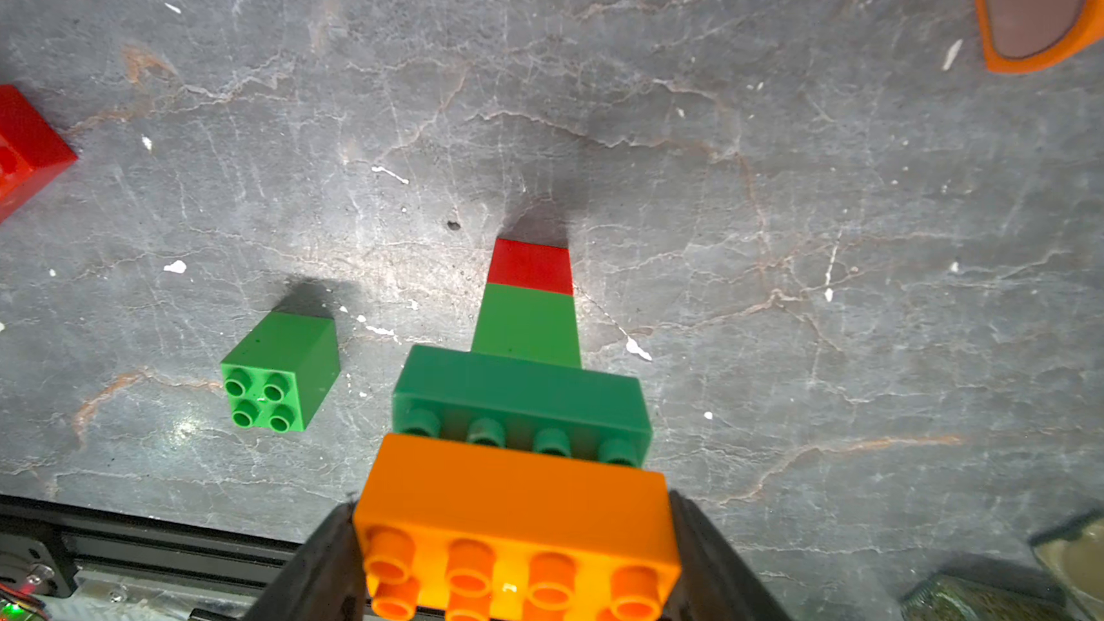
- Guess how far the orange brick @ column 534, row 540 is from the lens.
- Roughly 3.2 in.
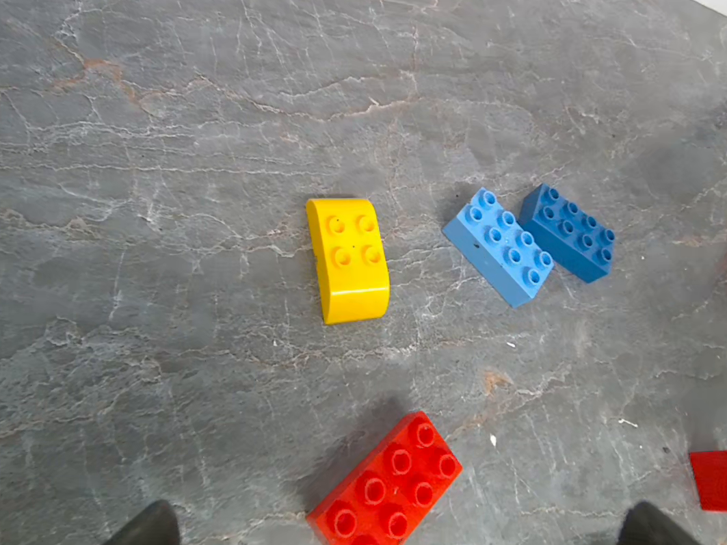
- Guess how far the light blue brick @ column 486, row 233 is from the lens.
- Roughly 10.5 in.
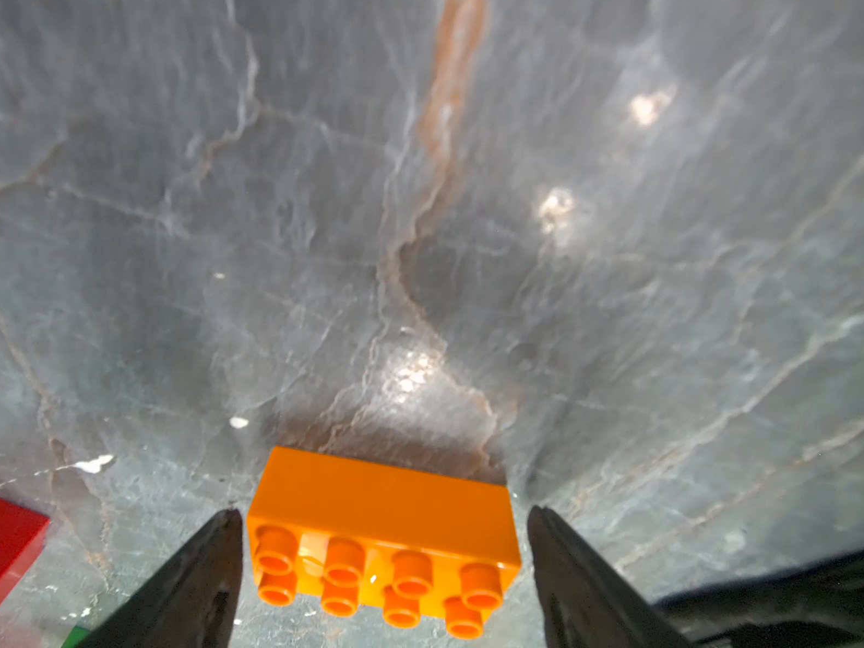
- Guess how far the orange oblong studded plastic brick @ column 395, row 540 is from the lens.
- Roughly 3.3 in.
